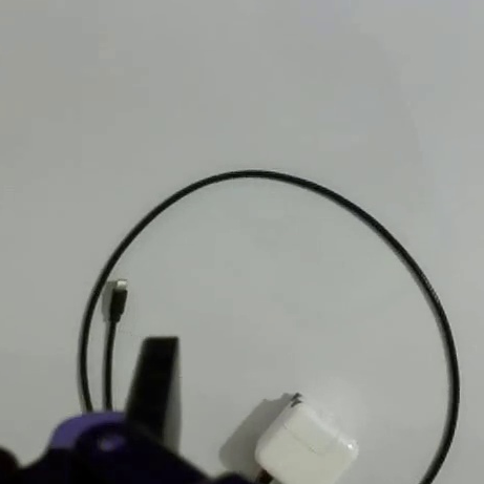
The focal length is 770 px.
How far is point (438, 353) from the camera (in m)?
0.440
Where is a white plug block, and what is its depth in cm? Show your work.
Pixel: (308, 450)
Opposite edges: (271, 423), (337, 481)
Span in the image = √((337 - 271)² + (481 - 423)²) = 88 px
Actual span ≈ 4.8 cm
Distance = focal length × actual span / span in the image = 770 × 4.8 / 88 = 42.0 cm
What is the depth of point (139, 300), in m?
0.451
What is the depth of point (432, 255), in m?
0.434
